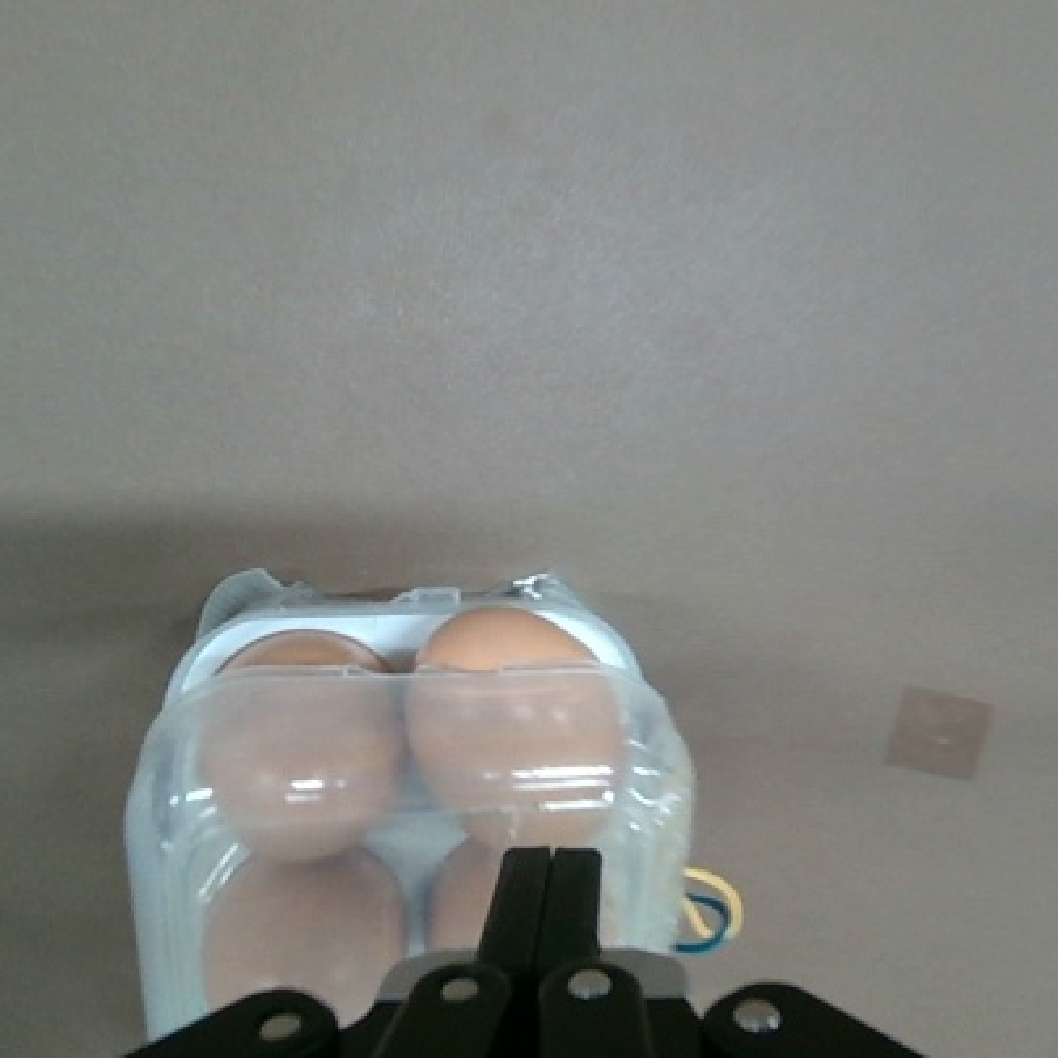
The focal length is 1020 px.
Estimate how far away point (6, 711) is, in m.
0.231
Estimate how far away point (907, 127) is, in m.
0.266
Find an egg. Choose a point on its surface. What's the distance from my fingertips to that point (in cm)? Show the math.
Where the fingertips would meet: pixel (552, 908), depth ≈ 16.4 cm
Egg: pixel (289, 925), depth ≈ 19.4 cm
Ahead = object depth - fingertip depth = 19.4 - 16.4 = 3.0 cm
Right of the fingertips ≈ -5.2 cm
Down from the fingertips ≈ 1.5 cm
Straight-line distance = √(ahead² + right² + down²) = √(3.0² + (-5.2)² + 1.5²) = 6.2 cm
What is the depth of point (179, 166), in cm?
22.7
